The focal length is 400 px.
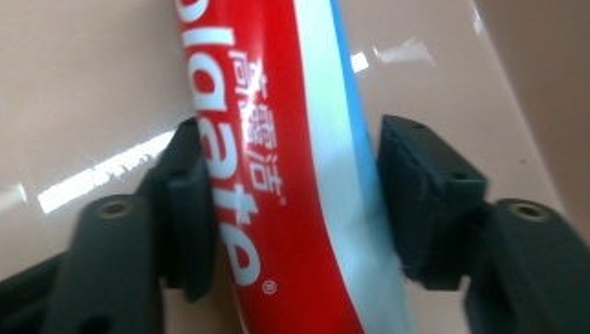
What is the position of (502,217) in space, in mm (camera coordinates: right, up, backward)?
(39, -9, -76)

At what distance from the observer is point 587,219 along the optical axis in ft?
0.469

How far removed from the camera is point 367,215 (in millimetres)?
89

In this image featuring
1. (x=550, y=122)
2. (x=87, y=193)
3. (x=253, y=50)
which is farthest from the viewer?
(x=550, y=122)

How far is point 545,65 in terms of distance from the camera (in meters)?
0.136

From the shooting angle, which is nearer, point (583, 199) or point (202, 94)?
point (202, 94)

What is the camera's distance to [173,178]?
7.9 cm

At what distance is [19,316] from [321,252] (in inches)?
2.22

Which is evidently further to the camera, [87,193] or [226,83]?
[87,193]

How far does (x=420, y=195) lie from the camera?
0.284 ft

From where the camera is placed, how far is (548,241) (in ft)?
0.229

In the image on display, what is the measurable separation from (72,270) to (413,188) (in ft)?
0.225

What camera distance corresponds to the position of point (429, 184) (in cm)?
8.3

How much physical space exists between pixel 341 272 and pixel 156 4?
0.098 metres

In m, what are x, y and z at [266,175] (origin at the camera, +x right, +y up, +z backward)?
(-0.006, -0.002, -0.081)

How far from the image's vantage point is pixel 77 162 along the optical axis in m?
0.113

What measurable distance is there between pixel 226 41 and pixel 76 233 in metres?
0.046

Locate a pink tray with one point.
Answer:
(22, 81)
